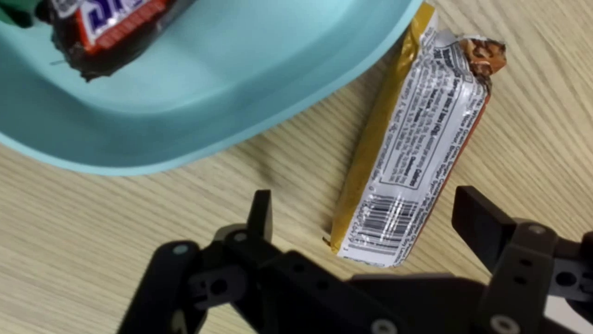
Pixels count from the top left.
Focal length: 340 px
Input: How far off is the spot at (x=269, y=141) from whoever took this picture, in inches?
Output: Approximately 7 in
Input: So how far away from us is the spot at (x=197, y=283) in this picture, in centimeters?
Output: Approximately 10 cm
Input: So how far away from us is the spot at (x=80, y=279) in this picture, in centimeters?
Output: Approximately 19 cm
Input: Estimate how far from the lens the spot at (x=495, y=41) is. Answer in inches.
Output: Approximately 6 in
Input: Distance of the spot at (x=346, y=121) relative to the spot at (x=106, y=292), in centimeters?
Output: Approximately 17 cm
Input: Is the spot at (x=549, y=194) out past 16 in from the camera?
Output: No
